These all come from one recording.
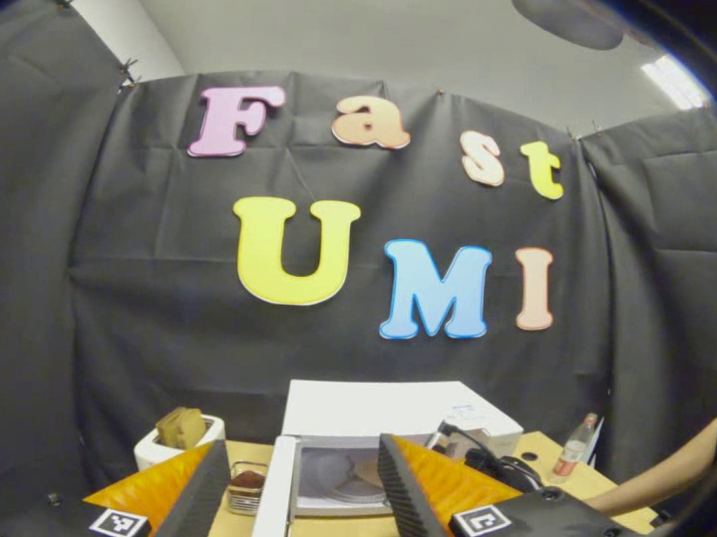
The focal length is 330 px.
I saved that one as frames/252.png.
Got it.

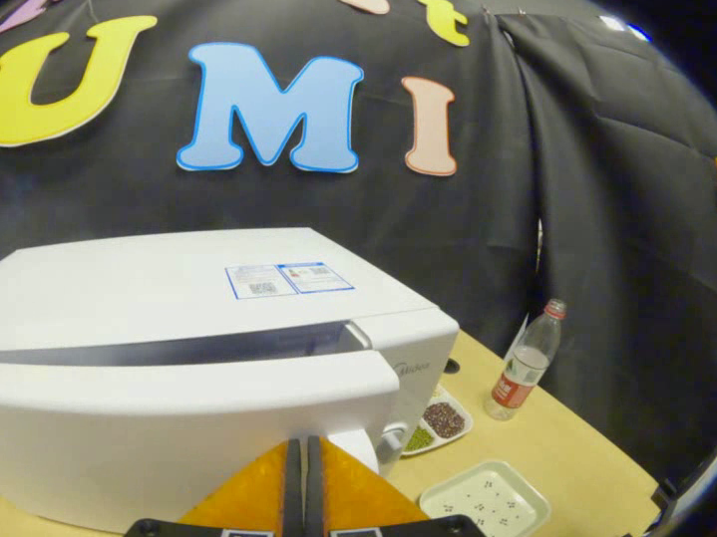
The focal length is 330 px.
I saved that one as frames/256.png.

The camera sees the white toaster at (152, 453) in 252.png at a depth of 0.368 m.
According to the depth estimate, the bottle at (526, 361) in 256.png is 0.411 m from the camera.
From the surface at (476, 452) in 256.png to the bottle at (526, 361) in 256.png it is 0.171 m.
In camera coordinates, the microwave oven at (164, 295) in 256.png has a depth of 0.178 m.
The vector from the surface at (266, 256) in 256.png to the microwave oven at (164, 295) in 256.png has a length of 0.113 m.
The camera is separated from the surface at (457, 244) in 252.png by 0.977 m.
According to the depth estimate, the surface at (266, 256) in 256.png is 0.277 m from the camera.
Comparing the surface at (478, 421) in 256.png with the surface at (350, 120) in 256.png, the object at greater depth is the surface at (350, 120) in 256.png.
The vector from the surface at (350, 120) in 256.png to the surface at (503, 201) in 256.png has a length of 0.500 m.
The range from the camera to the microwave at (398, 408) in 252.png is 0.542 m.
